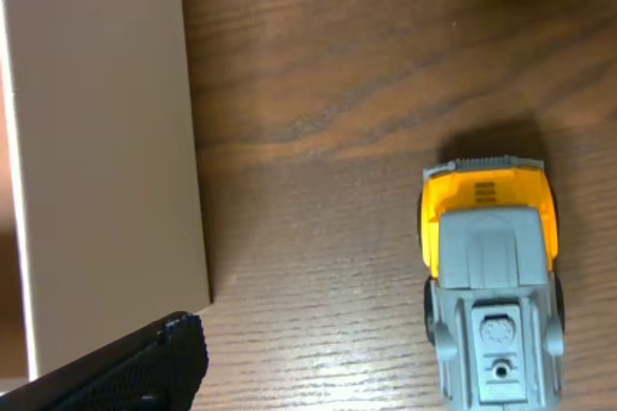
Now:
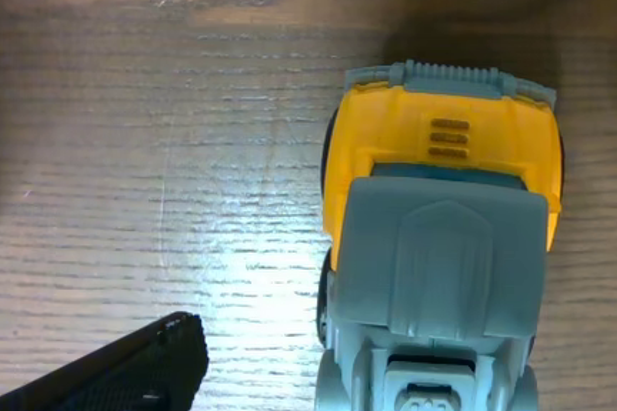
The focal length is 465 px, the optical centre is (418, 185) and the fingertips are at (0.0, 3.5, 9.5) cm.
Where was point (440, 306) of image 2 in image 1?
[493, 271]
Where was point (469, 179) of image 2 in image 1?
[498, 208]
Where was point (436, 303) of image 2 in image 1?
[491, 270]
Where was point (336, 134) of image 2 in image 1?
[424, 201]
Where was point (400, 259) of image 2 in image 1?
[469, 250]
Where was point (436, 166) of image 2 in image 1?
[480, 206]
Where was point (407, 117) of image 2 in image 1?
[461, 185]
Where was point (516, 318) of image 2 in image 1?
[534, 273]
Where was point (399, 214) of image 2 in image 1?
[464, 228]
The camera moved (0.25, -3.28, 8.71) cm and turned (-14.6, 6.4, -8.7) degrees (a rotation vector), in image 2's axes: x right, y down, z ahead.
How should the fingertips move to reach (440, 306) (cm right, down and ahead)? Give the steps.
Same point in image 1: (493, 271)
Lens distortion: small
With the camera's turn undone = (493, 271) rotated by (14.6, -6.4, 8.7) degrees = (435, 158)
Disparity in y = 158 - 306 = -148 px
Pixels from centre = 158 - 185 = -27 px
Depth = (focal length * move down - pixels from centre * move ahead) / disparity = (465 * (-3.28) - (-27) * 8.71) / (-148) = (-1525.2 - (-235.17)) / (-148) = -1290.03 / (-148) = 8.7 cm
Right of the camera = (x - centre x) * depth / focal length = (440 - 418) * 8.7 / 465 = 0.4 cm
Down from the camera = (y - centre y) * depth / focal length = (306 - 185) * 8.7 / 465 = 2.3 cm
From the fingertips = (right, down, depth) - fingertips = (0.4, 2.3, 8.7) - (0.0, 3.5, 9.5) = (0.4, -1.2, -0.8) cm
Between the fingers? maybe
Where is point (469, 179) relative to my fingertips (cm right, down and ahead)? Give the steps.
Same point in image 1: (498, 208)
Lens distortion: small
With the camera's turn undone = (498, 208) rotated by (14.6, -6.4, 8.7) degrees = (451, 97)
Disparity in y = 97 - 179 = -82 px
Pixels from centre = 97 - 185 = -88 px
Depth = (focal length * move down - pixels from centre * move ahead) / disparity = (465 * (-3.28) - (-88) * 8.71) / (-82) = (-1525.2 - (-766.48)) / (-82) = -758.72 / (-82) = 9.3 cm
Right of the camera = (x - centre x) * depth / focal length = (469 - 418) * 9.3 / 465 = 1.0 cm
Down from the camera = (y - centre y) * depth / focal length = (179 - 185) * 9.3 / 465 = -0.1 cm
From the fingertips = (right, down, depth) - fingertips = (1.0, -0.1, 9.3) - (0.0, 3.5, 9.5) = (1.0, -3.6, -0.2) cm
Between the fingers? no
